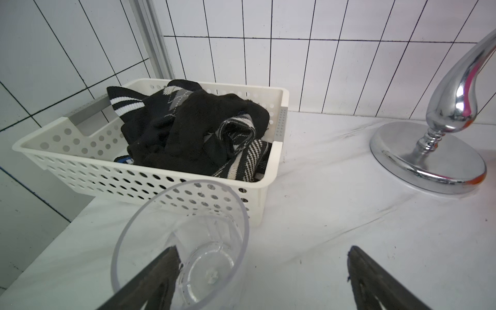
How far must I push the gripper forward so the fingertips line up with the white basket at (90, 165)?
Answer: Around 0.101 meters to go.
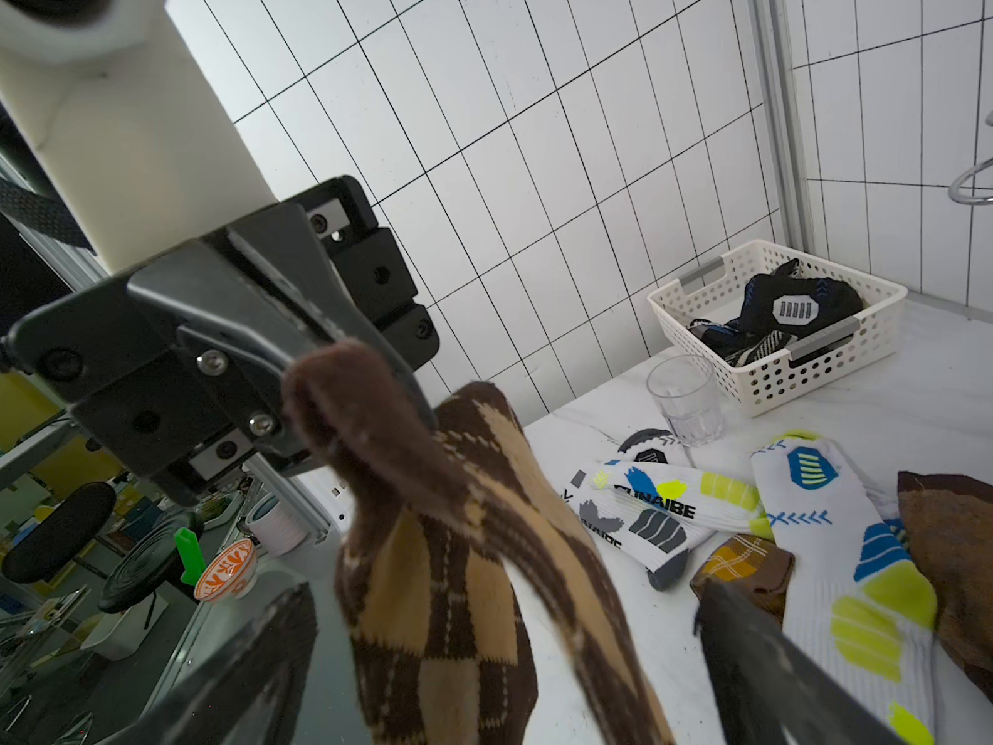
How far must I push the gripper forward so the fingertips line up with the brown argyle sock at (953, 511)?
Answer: Around 0.196 meters to go.
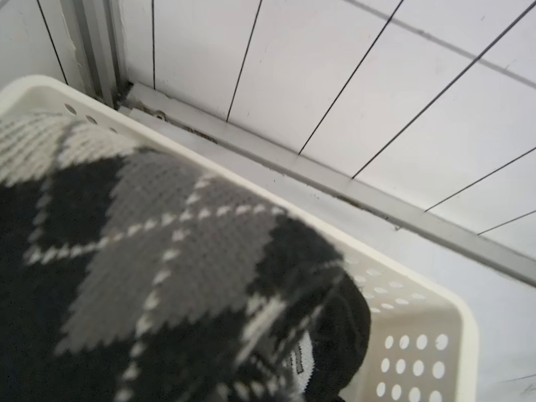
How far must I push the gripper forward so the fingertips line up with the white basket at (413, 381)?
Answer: Around 0.069 meters to go.
